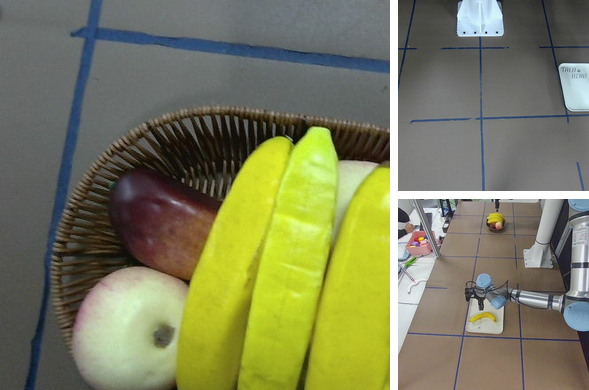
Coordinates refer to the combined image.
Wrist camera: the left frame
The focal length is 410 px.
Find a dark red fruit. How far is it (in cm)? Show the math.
Pixel: (162, 221)
Edges: (140, 261), (173, 179)
Apparent size = √((173 - 140)² + (261 - 179)²) = 88 px
Real size ≈ 5.9 cm
Depth = focal length × real size / apparent size = 410 × 5.9 / 88 = 27.5 cm
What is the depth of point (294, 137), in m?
0.285
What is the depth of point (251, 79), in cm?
32.6
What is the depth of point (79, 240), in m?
0.295
